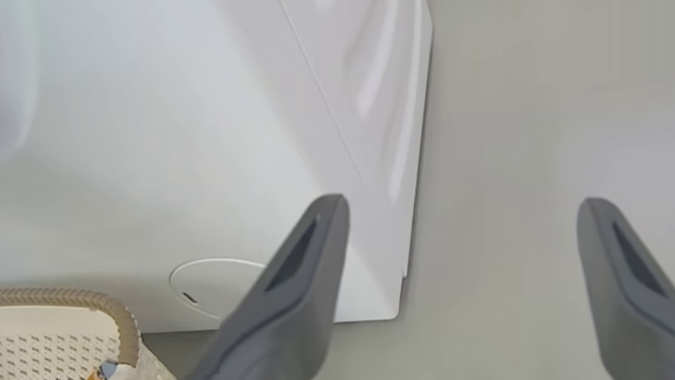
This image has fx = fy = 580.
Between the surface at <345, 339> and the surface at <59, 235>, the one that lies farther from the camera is the surface at <345, 339>.
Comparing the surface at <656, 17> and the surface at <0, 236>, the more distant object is the surface at <656, 17>.
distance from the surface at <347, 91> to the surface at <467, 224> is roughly 20.5 cm
